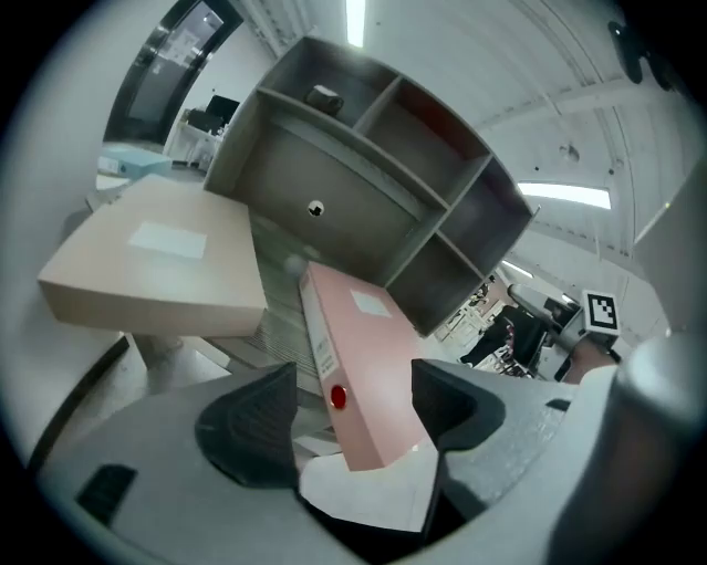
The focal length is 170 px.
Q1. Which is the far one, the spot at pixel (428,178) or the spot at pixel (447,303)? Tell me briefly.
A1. The spot at pixel (447,303) sits farther back.

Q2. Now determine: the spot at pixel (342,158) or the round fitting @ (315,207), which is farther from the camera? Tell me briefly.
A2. The round fitting @ (315,207) is further away.

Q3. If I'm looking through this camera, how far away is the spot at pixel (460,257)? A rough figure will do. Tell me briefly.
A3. Estimated at 430 millimeters.

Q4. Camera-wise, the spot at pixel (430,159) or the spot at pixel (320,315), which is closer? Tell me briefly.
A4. The spot at pixel (320,315) is closer.

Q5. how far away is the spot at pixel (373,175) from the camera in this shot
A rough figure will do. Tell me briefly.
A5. Close to 452 millimeters.

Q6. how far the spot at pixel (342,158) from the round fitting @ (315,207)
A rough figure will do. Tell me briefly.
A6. Just about 174 millimeters.

